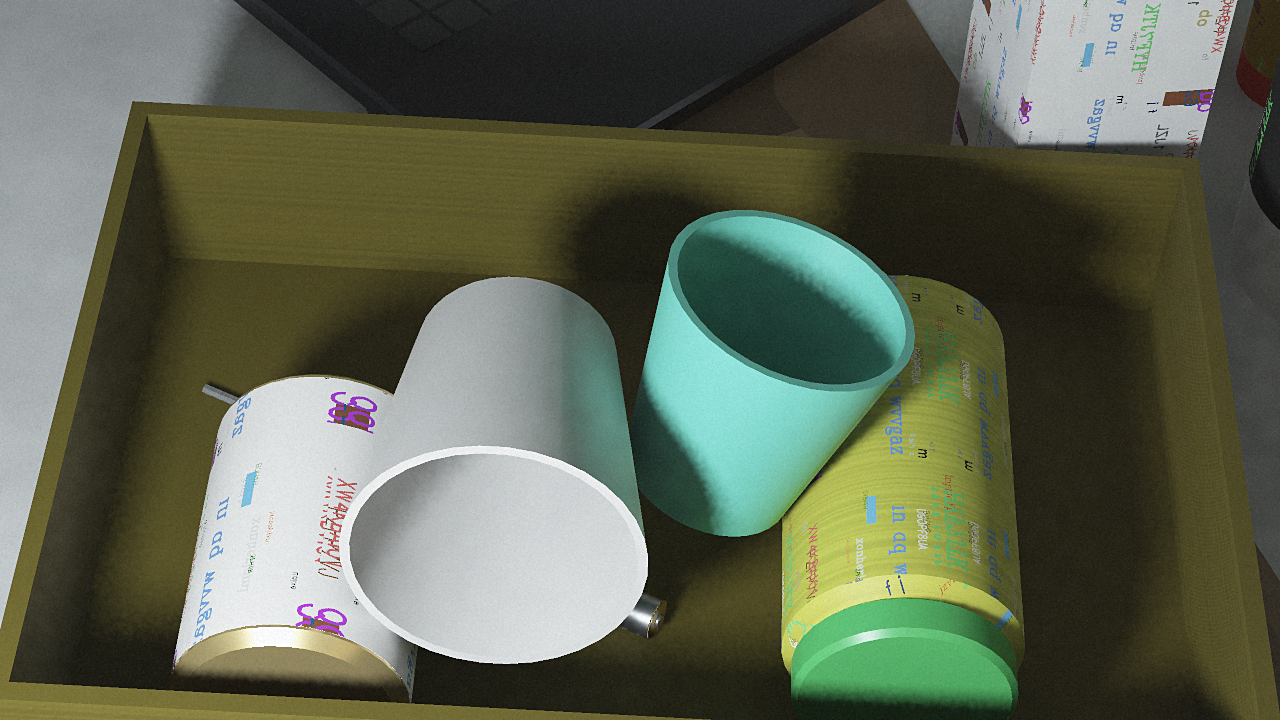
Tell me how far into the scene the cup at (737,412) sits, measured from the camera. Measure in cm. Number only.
81.2
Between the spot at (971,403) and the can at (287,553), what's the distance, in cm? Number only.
22.7
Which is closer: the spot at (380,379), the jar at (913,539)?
jar at (913,539)
